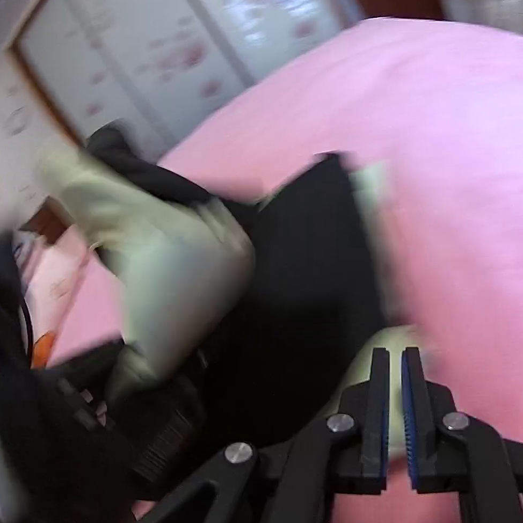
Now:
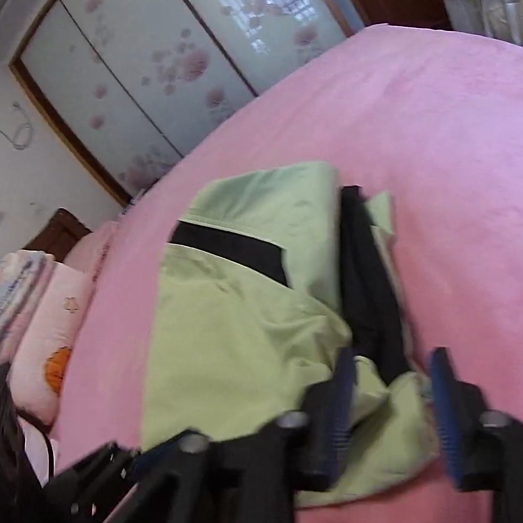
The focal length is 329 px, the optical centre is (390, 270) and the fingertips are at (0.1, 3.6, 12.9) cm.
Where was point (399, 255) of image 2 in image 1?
[397, 219]
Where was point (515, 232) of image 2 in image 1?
[517, 198]
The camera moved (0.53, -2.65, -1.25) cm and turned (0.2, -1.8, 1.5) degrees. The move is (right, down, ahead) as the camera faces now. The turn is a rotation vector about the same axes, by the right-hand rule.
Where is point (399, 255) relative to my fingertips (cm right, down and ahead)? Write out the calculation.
In image 1: (397, 219)
Lens distortion: small
Corrected for the turn = (397, 219) rotated by (-0.2, 1.8, -1.5) degrees = (406, 220)
Parallax in y = 220 − 255 = -35 px
Pixels from centre = 220 − 270 = -50 px
Depth = (focal length × move down − pixels from centre × move ahead) / parallax = (329 × (-2.65) − (-50) × (-1.25)) / (-35) = (-871.85 − 62.5) / (-35) = -934.35 / (-35) = 26.7 cm
Right of the camera = (x − centre x) × depth / focal length = (399 − 390) × 26.7 / 329 = 0.7 cm
Down from the camera = (y − centre y) × depth / focal length = (255 − 270) × 26.7 / 329 = -1.2 cm
From the fingertips = (right, down, depth) − fingertips = (0.7, -1.2, 26.7) − (0.1, 3.6, 12.9) = (0.6, -4.8, 13.8) cm
Between the fingers? no
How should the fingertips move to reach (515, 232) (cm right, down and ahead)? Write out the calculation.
In image 1: (517, 198)
Lens distortion: too large to triangulate
Depth ≈ 23.2 cm
Right of the camera ≈ 9.3 cm
Down from the camera ≈ -2.8 cm
From the fingertips = (right, down, depth) − fingertips = (9.3, -2.8, 23.2) − (0.1, 3.6, 12.9) = (9.2, -6.4, 10.3) cm
Between the fingers? no
